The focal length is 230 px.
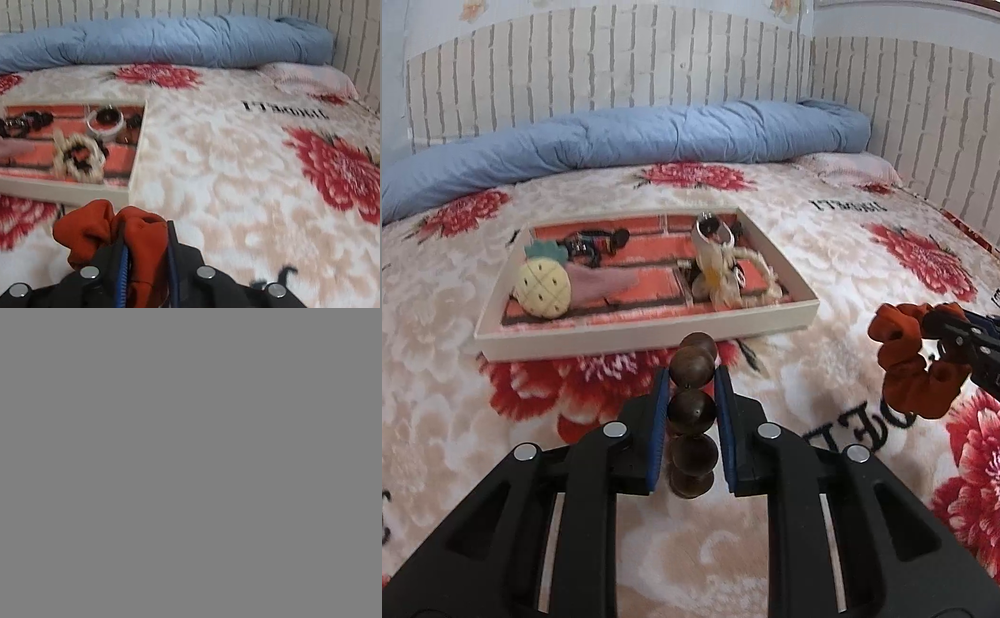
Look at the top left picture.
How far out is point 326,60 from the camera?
32.00 inches

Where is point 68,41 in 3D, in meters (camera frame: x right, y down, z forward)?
(-0.411, -0.413, 0.684)

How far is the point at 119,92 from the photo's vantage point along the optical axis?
0.52m

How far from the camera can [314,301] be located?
174 mm

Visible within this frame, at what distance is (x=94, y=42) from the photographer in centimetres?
70.4

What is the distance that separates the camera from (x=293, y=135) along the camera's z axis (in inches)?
17.92

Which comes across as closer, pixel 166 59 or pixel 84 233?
pixel 84 233

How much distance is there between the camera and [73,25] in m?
0.78

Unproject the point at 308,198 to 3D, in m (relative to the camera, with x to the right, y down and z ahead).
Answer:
(0.171, 0.060, 0.301)

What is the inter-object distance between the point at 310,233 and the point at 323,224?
0.03 metres

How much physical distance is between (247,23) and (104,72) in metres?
0.57

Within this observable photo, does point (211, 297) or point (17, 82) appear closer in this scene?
point (211, 297)

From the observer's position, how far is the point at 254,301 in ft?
0.22

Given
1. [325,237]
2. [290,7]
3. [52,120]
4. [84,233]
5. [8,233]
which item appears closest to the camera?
[84,233]

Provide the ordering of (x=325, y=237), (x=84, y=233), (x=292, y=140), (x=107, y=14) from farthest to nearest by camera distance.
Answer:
(x=107, y=14)
(x=292, y=140)
(x=325, y=237)
(x=84, y=233)

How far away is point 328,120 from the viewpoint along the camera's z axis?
0.57 metres

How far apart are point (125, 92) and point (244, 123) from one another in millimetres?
277

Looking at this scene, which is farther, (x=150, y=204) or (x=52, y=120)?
(x=52, y=120)

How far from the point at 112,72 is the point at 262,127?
494 millimetres

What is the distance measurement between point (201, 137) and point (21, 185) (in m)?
0.28

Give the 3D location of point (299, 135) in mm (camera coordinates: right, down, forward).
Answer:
(234, -41, 459)

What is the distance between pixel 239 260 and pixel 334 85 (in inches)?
32.74

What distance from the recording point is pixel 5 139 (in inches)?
11.99
